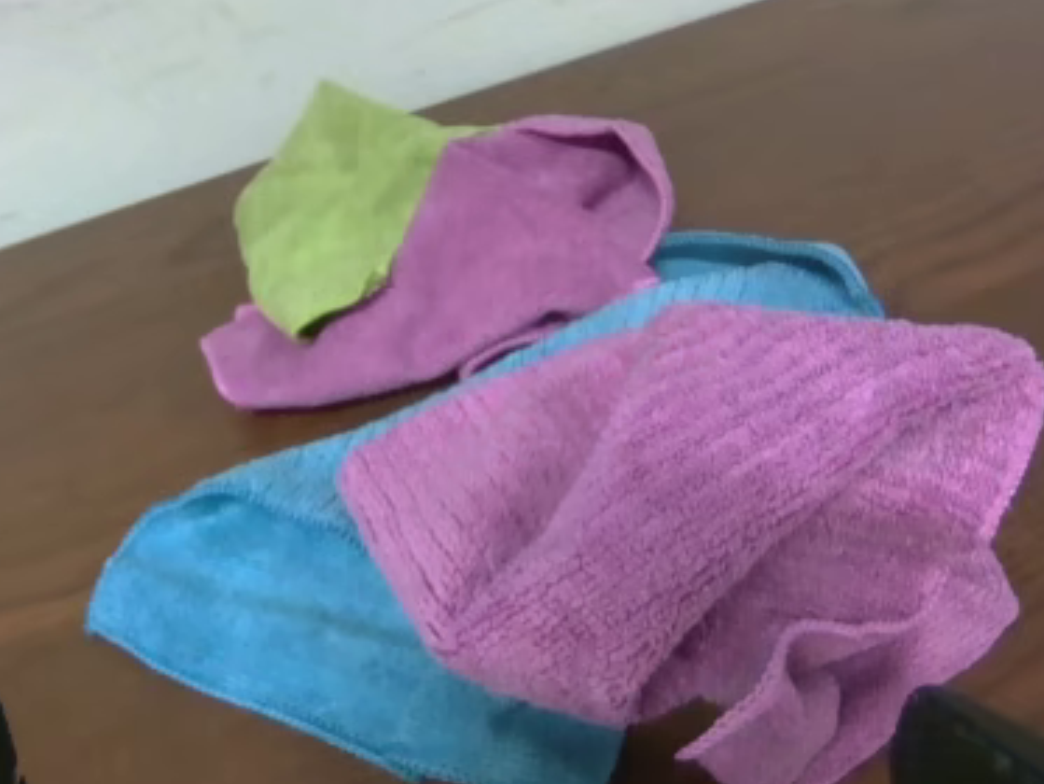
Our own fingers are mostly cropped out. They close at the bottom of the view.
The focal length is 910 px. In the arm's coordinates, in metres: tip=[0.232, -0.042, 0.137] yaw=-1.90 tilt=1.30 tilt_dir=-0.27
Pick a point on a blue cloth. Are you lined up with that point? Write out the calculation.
Blue cloth: at (244, 600)
Where the gripper would land, going straight down: below the image
Offset right in the image ≈ -0.099 m
Offset up in the image ≈ 0.147 m
Image right, in the arm's axes = (cos(yaw), sin(yaw)) = (cos(-1.90), sin(-1.90)) = (-0.323, -0.946)
Image up, in the arm's axes = (-sin(yaw), cos(yaw)) = (0.946, -0.323)
Move = offset right · image right + offset up · image up = -0.099 · (-0.323, -0.946) + 0.147 · (0.946, -0.323) = (0.171, 0.046) m
Goal = tip + move = (0.232, -0.042) + (0.171, 0.046) = (0.403, 0.004) m
Distance to move = √(0.171² + 0.046²) = 0.177 m
Lined up (within 0.02 m)? 0.177 ≥ 0.02, so no
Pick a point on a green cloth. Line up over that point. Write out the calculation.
Green cloth: at (326, 205)
Where the gripper would land, going straight down: below the image
Offset right in the image ≈ -0.082 m
Offset up in the image ≈ 0.361 m
Image right, in the arm's axes = (cos(yaw), sin(yaw)) = (cos(-1.90), sin(-1.90)) = (-0.323, -0.946)
Image up, in the arm's axes = (-sin(yaw), cos(yaw)) = (0.946, -0.323)
Move = offset right · image right + offset up · image up = -0.082 · (-0.323, -0.946) + 0.361 · (0.946, -0.323) = (0.368, -0.039) m
Goal = tip + move = (0.232, -0.042) + (0.368, -0.039) = (0.600, -0.081) m
Distance to move = √(0.368² + (-0.039)²) = 0.370 m
Lined up before the move (within 0.02 m)? 0.370 ≥ 0.02, so no
